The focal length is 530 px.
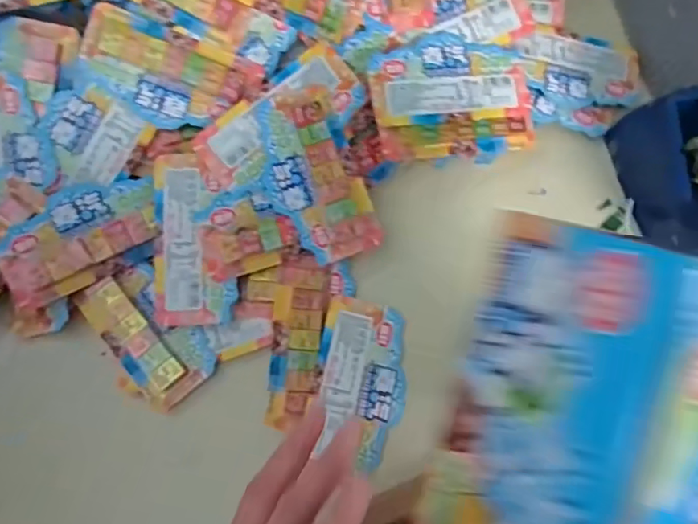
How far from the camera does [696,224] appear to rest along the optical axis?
1.387ft

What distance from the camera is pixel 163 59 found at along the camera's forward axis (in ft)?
1.44

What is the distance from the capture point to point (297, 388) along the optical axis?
1.432ft

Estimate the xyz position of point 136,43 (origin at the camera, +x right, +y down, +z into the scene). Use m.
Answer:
(-0.176, -0.180, 0.438)

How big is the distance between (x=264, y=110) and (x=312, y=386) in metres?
0.23

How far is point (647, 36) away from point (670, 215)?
0.18 meters

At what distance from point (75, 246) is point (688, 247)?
0.50 m

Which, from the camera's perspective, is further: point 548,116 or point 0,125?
point 548,116

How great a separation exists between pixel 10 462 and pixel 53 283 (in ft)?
0.52

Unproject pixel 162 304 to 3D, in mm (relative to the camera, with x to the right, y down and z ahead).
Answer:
(-158, 36, 447)

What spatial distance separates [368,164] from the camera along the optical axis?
1.548ft

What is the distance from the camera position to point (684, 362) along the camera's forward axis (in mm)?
183

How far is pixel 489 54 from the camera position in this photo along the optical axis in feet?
1.55

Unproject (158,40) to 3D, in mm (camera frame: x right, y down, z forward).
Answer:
(-159, -184, 441)

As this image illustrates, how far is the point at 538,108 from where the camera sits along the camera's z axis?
492 millimetres

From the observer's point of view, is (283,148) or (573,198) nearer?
(283,148)

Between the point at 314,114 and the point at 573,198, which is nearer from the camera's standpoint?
the point at 314,114

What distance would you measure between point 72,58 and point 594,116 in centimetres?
46.7

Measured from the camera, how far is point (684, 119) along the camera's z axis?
427mm

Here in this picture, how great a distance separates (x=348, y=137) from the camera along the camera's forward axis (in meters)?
0.46

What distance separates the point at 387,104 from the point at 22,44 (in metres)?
0.30
